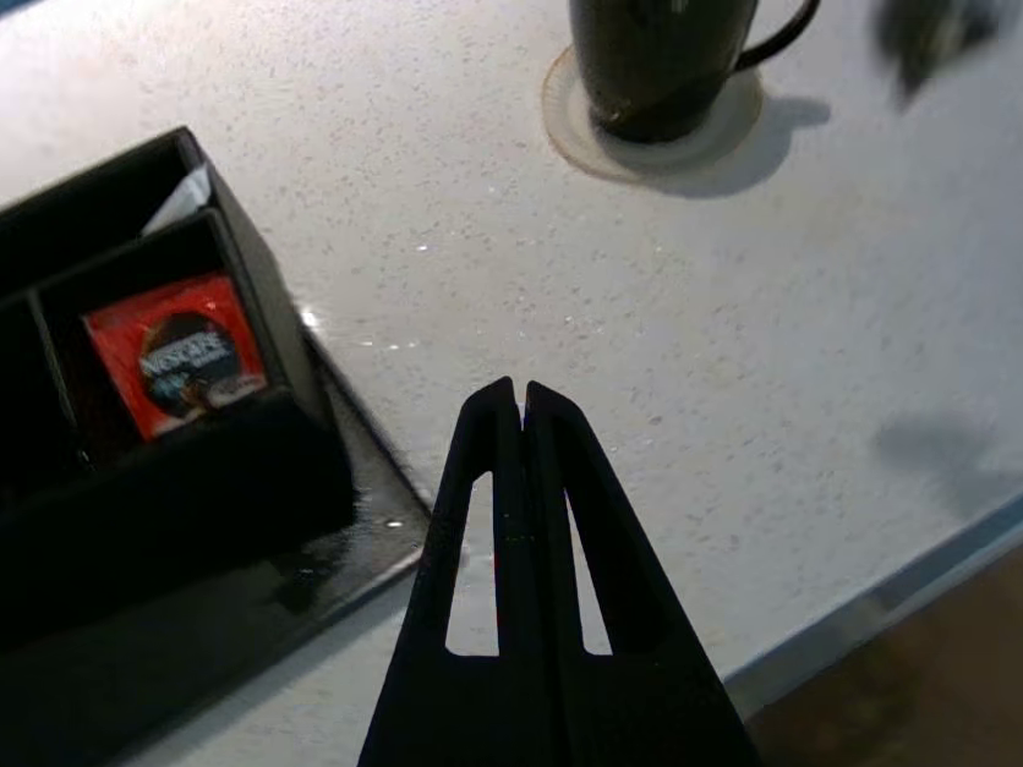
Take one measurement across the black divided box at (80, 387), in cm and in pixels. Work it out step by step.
Actual size: about 17.2 cm
Edges: (15, 205), (154, 592)
Size in the image = sqrt((154 - 15)^2 + (592 - 205)^2) = 411 px
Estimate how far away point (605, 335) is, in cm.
37.9
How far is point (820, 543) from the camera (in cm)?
32.3
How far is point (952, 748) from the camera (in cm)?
103.0
